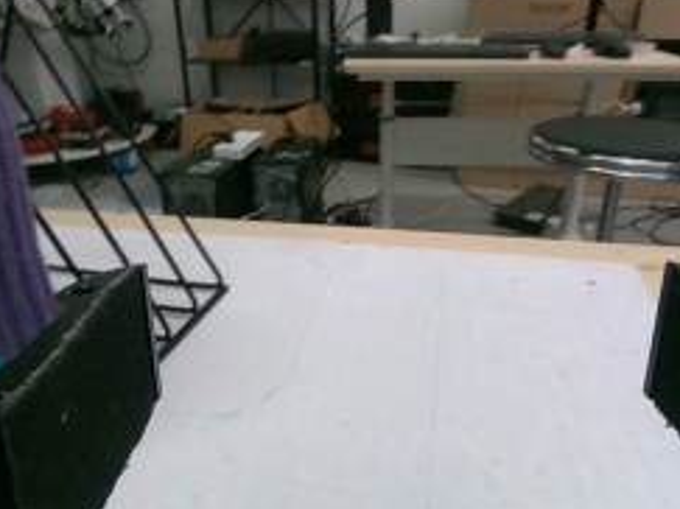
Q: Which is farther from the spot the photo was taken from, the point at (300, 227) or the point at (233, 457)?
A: The point at (300, 227).
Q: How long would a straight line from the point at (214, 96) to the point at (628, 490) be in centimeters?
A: 340.4 centimeters.
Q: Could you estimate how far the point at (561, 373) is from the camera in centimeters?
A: 29.2 centimeters.
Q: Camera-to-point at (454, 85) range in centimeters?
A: 257.9 centimeters.
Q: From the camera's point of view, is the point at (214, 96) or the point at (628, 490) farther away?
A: The point at (214, 96).
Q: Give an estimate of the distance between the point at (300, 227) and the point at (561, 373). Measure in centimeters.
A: 27.8 centimeters.
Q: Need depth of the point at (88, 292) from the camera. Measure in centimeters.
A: 8.7 centimeters.
